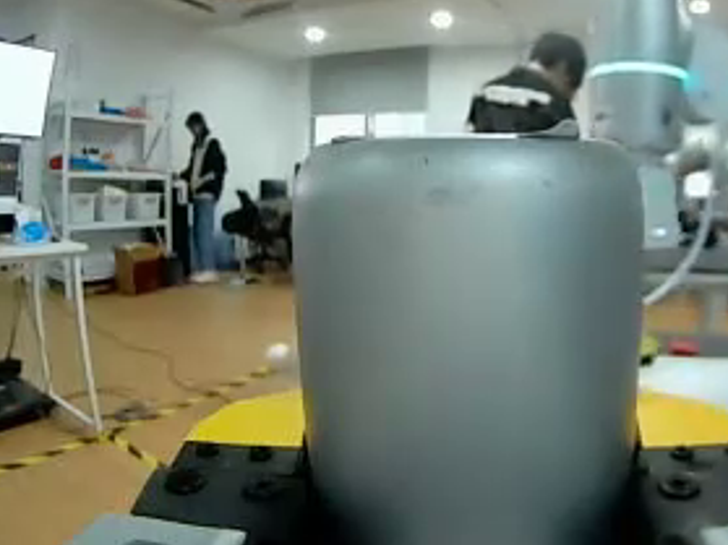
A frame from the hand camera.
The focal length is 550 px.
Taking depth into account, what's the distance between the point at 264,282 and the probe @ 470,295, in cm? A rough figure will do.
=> I'd say 509 cm.
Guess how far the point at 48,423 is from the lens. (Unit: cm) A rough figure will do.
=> The camera is 198 cm from the point at 48,423.
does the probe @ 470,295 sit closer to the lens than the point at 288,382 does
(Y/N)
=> Y
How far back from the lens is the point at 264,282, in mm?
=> Roughly 5070 mm.
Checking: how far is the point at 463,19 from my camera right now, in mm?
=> The point at 463,19 sits about 4446 mm away.
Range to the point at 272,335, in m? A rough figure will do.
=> 3.51 m.
